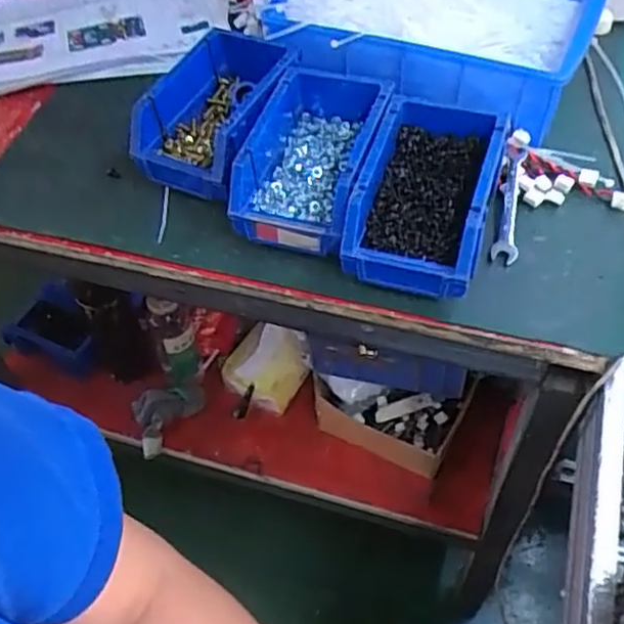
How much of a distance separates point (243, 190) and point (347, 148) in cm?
11.8

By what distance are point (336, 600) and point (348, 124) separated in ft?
3.04

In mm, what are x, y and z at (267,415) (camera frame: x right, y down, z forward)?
(-62, 145, 936)

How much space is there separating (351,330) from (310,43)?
0.27 meters

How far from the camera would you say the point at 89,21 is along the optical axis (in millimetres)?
832

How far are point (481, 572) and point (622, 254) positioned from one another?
74.1 centimetres

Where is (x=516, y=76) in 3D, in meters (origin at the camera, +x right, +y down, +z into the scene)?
(0.173, -0.200, 0.572)

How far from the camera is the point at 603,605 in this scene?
41.3cm

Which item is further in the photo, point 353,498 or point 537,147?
point 353,498

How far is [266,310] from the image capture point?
1.909 ft

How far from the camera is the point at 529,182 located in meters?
0.59

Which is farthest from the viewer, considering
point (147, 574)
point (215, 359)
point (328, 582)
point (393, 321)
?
point (328, 582)

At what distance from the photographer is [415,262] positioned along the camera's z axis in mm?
508

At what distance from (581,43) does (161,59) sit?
435 millimetres

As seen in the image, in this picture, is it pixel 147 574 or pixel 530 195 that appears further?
pixel 530 195

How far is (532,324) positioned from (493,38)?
289mm

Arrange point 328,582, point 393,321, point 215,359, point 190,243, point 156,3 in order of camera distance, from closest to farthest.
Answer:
1. point 393,321
2. point 190,243
3. point 156,3
4. point 215,359
5. point 328,582

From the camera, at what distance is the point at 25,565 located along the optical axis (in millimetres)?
292

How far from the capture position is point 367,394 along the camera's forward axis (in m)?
0.88

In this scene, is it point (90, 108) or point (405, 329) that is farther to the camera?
point (90, 108)

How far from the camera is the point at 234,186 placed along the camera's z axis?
1.790 ft

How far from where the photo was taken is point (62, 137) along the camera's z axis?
697 mm

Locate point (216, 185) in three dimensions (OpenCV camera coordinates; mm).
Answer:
(-84, -111, 592)
